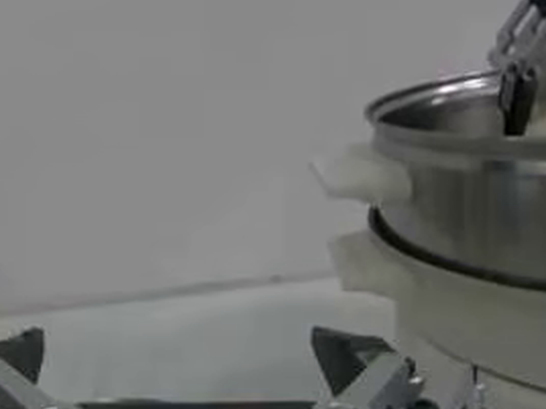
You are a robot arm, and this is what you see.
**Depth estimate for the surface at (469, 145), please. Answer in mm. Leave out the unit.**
344

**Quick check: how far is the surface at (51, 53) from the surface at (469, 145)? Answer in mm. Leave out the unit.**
482

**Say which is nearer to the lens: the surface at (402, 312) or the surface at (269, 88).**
surface at (402, 312)

